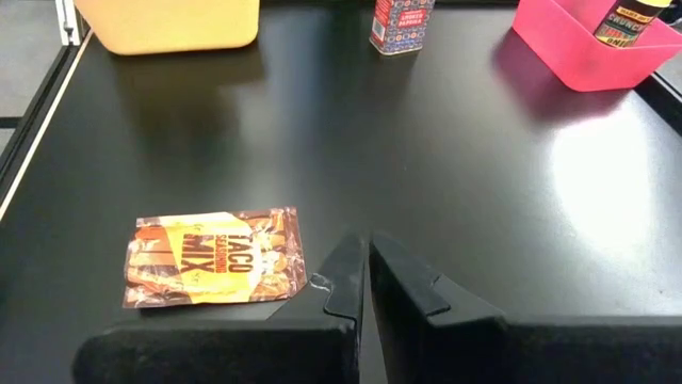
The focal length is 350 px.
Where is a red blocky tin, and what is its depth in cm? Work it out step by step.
Pixel: (399, 33)
Edges: (372, 27), (425, 27)
Size in pixels = 425 - 372 = 53 px
Actual size: about 6.8 cm
Depth = focal length * actual size / size in pixels = 350 * 6.8 / 53 = 44.9 cm
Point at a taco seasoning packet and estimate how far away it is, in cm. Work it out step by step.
Pixel: (221, 256)
Edges: (126, 265), (301, 252)
Size in pixels = sqrt((301 - 126)^2 + (265 - 252)^2) = 175 px
Actual size: about 12.4 cm
Depth = focal length * actual size / size in pixels = 350 * 12.4 / 175 = 24.8 cm
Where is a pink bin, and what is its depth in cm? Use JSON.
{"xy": [555, 22], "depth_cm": 44.9}
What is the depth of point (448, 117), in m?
0.395
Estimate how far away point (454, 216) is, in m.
0.314
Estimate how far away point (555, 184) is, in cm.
34.8
